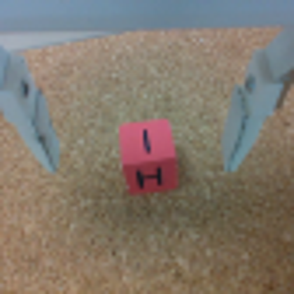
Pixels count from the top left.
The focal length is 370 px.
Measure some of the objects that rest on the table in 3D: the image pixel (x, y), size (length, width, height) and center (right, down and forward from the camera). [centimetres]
red cube: [148, 159], [3.6, 3.5, 3.5], [0.1, 0.8, 25.0] cm

